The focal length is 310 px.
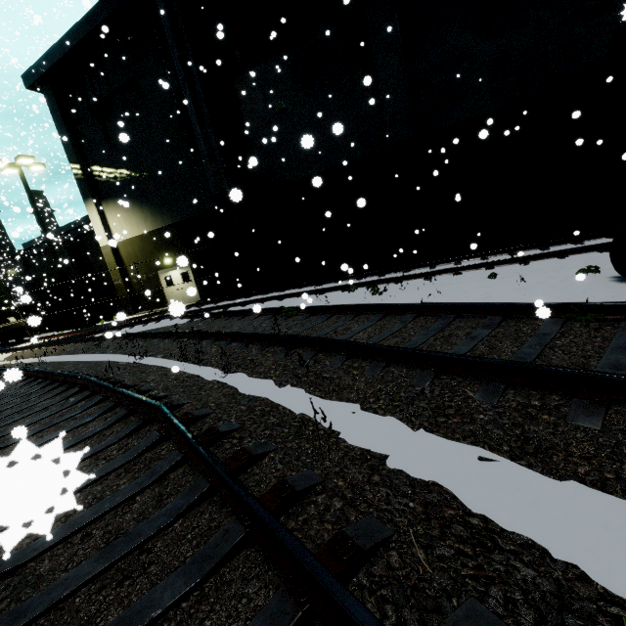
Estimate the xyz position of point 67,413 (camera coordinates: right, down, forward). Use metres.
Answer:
(-4.37, 1.79, 5.58)

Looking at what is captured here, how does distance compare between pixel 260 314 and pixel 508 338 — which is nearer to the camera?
pixel 508 338

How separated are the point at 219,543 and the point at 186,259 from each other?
3.89m

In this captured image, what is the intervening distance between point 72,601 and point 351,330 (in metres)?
5.22

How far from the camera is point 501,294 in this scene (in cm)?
679

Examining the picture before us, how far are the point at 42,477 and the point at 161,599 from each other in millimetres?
2146

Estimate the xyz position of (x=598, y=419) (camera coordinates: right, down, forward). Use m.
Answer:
(2.28, 0.85, 2.50)

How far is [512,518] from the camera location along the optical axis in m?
2.02

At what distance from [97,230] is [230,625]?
2518 cm

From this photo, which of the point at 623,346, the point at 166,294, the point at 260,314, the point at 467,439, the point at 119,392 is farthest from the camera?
the point at 166,294

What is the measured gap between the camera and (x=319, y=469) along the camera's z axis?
9.01 ft

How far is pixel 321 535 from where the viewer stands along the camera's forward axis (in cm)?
211

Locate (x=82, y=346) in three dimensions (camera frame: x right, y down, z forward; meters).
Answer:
(-9.30, 1.36, 12.64)

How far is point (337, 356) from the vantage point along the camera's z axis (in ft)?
16.4

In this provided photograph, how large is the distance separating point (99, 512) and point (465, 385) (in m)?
3.77

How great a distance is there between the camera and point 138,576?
215 centimetres

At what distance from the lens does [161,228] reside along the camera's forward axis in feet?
64.0

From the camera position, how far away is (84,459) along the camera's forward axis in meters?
3.83

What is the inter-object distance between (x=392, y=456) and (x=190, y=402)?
10.6ft

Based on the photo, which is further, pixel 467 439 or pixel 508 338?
pixel 508 338

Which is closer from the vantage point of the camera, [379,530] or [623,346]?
[379,530]

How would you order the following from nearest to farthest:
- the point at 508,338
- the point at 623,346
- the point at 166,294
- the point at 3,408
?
the point at 623,346 → the point at 508,338 → the point at 3,408 → the point at 166,294

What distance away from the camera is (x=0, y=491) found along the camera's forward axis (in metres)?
0.44
